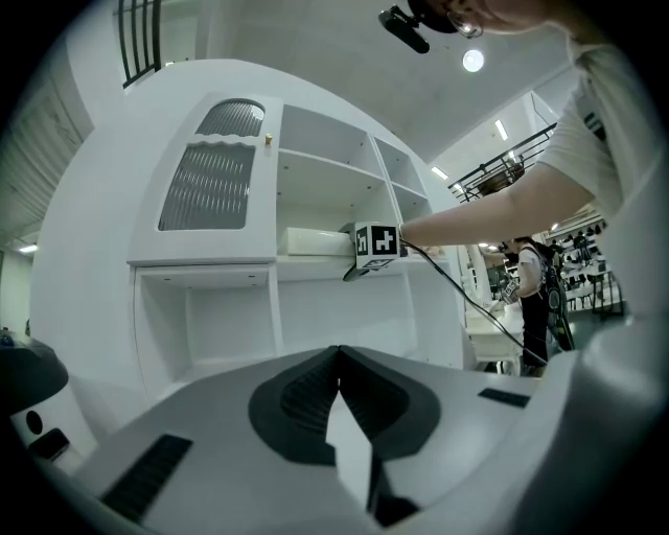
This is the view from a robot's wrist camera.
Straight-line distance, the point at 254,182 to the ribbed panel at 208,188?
3.9 inches
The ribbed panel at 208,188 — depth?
10.0 inches
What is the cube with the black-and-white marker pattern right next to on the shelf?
A long white box
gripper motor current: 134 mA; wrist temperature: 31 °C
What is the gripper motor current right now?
The gripper motor current is 134 mA.
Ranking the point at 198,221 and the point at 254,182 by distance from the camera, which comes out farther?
the point at 254,182
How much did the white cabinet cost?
The photo can't tell me what the cabinet cost.
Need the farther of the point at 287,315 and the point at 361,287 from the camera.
the point at 361,287
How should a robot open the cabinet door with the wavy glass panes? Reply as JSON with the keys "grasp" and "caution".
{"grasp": "hold the small gold-coloured knob and pull gently", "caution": "avoid pressing on the textured panes"}
